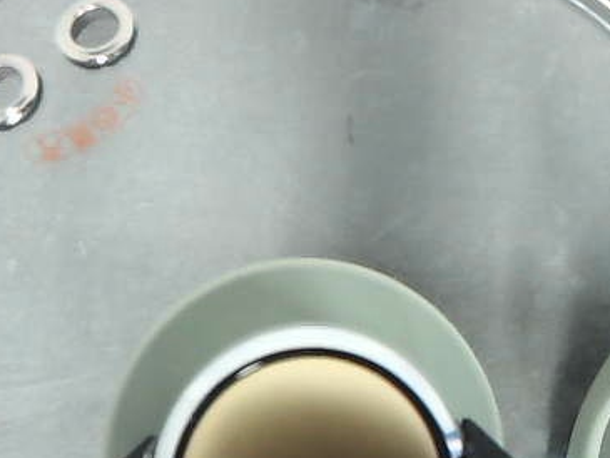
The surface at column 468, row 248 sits 16.1 in from the camera.
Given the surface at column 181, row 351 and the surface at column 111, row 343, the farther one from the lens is the surface at column 111, row 343.
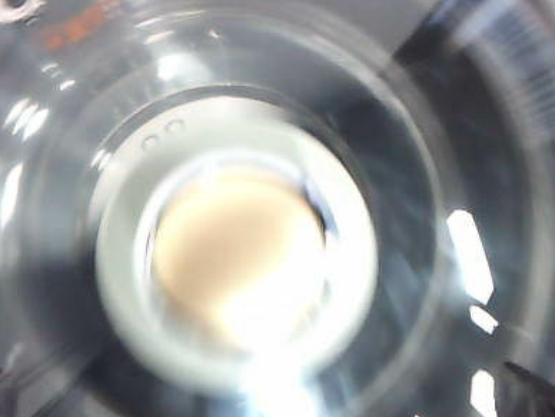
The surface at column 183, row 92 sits 11.6 in from the camera.
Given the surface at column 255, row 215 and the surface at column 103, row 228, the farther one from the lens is the surface at column 103, row 228.
